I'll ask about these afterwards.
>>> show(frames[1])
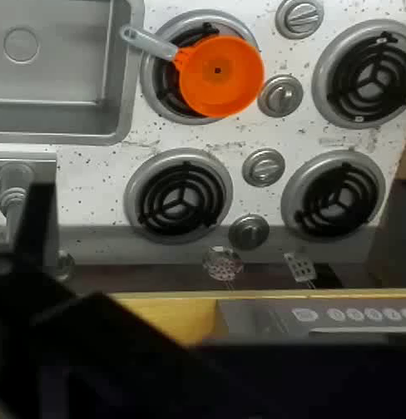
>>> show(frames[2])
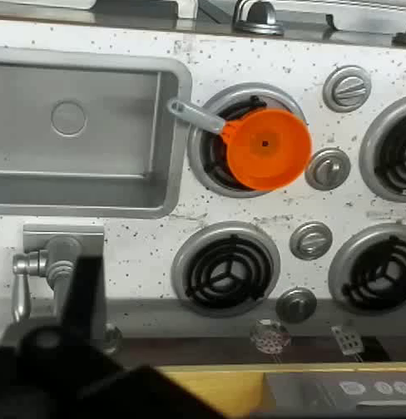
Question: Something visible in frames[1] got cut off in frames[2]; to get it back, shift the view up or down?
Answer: down

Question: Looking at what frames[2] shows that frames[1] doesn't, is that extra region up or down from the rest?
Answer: up

